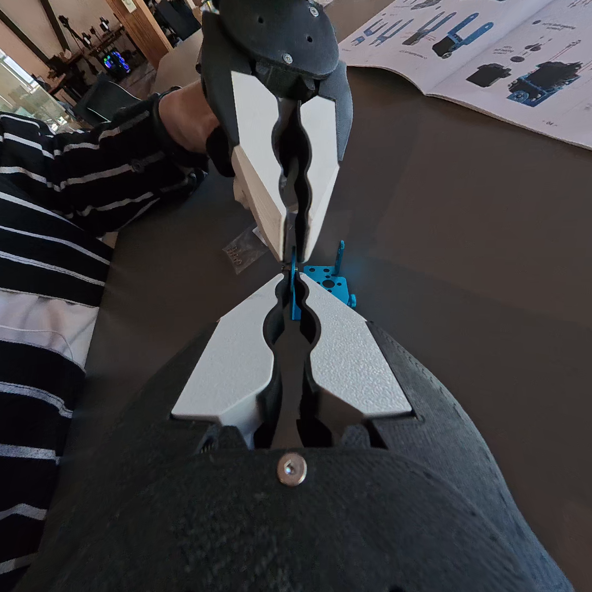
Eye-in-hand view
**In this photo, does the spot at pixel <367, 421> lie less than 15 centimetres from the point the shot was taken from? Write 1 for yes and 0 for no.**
1

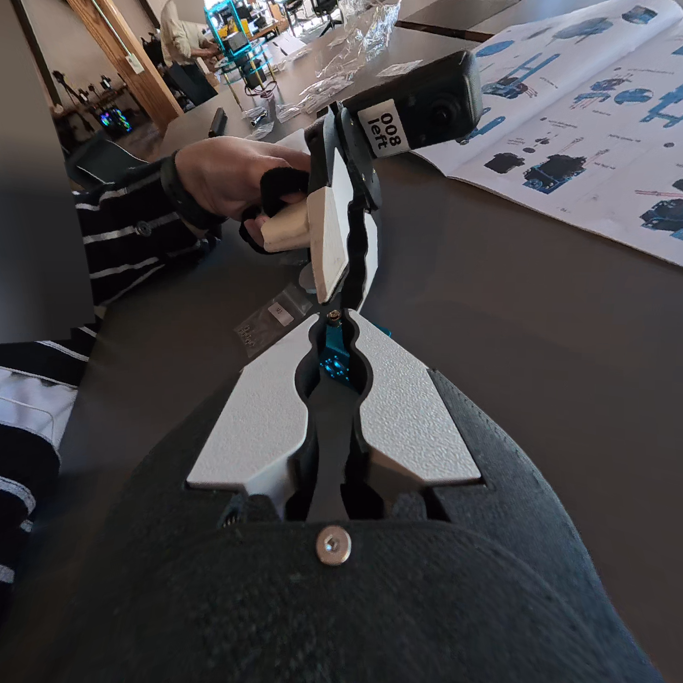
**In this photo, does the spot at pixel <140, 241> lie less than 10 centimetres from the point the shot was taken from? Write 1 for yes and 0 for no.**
0

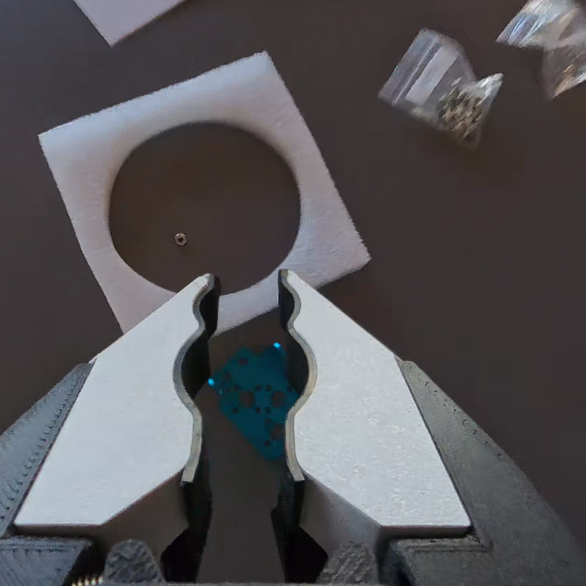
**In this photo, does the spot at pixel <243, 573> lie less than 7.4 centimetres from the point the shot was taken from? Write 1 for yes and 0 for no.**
0

